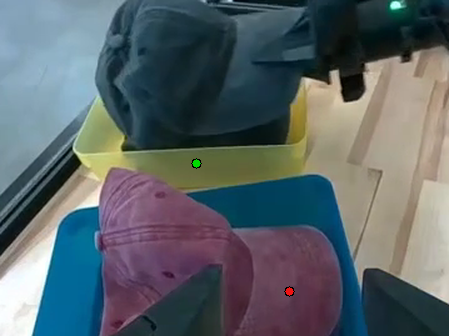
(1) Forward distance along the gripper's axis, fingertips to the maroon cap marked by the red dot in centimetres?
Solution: 17.2 cm
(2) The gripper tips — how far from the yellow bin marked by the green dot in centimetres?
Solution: 33.5 cm
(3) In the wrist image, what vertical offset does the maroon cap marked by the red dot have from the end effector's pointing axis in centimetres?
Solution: 10.5 cm down
